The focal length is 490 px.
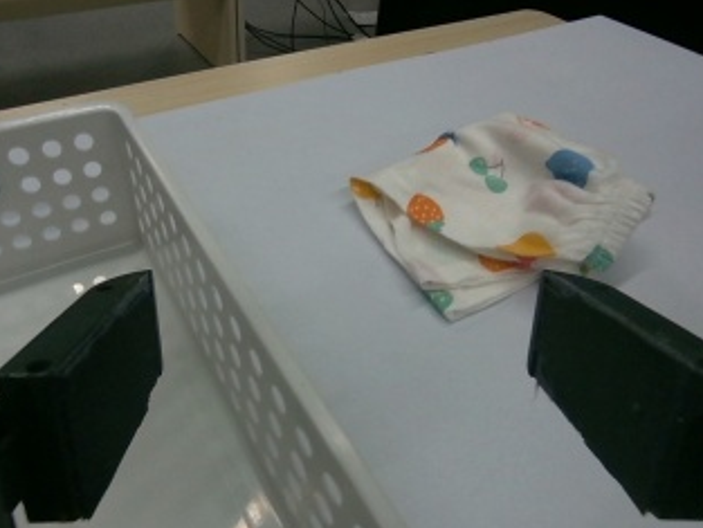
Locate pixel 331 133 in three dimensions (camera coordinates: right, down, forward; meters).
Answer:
(-0.016, -0.101, 0.377)

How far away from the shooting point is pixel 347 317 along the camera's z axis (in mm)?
252

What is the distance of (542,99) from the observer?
0.46 m

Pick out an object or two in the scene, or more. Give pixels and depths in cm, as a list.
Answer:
- small printed garment (506, 207): 31.1 cm
- bare desk (371, 140): 37.7 cm
- white basket (203, 264): 17.2 cm

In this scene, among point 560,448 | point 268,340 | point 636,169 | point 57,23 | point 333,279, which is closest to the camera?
point 268,340

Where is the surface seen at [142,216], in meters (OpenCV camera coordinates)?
(-0.110, -0.025, 0.246)

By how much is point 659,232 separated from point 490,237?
0.431 ft

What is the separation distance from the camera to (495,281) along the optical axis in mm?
284

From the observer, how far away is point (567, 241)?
27.0cm

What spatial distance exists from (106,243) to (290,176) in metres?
0.13

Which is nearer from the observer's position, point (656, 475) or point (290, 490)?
point (656, 475)

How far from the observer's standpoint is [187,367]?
0.22 m

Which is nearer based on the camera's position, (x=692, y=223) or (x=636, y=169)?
(x=692, y=223)

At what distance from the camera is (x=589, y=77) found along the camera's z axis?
1.651 ft

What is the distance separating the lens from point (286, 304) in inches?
9.98

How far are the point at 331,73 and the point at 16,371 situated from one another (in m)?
0.48

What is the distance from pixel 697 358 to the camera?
0.228 ft

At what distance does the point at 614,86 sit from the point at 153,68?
1.81 meters
